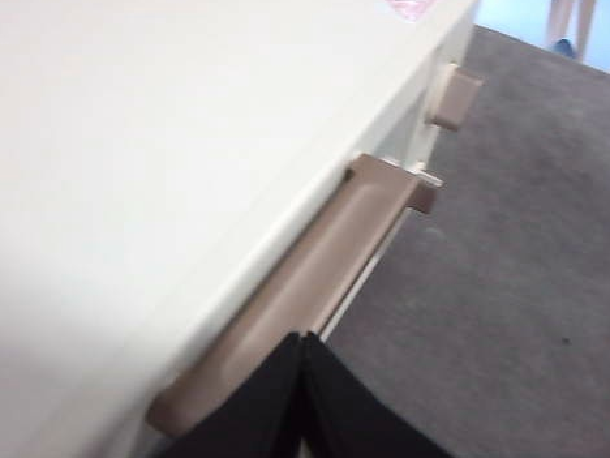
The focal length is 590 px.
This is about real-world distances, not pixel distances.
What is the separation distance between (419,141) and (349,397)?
0.271 m

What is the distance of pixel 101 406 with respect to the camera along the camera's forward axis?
148 millimetres

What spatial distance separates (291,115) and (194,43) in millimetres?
59

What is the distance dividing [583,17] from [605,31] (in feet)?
1.562

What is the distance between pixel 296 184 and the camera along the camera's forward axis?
0.205 m

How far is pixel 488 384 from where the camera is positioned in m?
0.388

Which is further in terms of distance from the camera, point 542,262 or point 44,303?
point 542,262

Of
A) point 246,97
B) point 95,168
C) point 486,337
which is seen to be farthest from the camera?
point 486,337

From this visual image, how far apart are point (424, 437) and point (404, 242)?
38.2 centimetres

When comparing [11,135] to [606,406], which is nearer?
[11,135]

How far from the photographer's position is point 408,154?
34.5 cm

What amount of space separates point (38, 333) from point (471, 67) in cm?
57.3

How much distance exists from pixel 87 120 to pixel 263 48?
82 millimetres

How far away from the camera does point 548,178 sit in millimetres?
529

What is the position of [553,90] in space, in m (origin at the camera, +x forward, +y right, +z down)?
(0.619, 0.257, -0.143)

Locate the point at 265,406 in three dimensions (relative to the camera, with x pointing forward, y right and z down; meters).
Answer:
(0.095, -0.006, 0.028)

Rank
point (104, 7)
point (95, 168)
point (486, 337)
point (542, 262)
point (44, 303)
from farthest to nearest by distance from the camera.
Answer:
point (542, 262) > point (486, 337) > point (104, 7) > point (95, 168) > point (44, 303)

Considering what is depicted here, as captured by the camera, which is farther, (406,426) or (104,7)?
(104,7)

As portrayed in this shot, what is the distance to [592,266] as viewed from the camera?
464mm

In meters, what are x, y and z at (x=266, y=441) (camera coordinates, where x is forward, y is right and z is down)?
(0.084, -0.005, 0.030)

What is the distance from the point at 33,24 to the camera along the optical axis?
24.8cm

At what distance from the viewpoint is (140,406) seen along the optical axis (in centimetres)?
15.6

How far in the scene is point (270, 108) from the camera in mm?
229
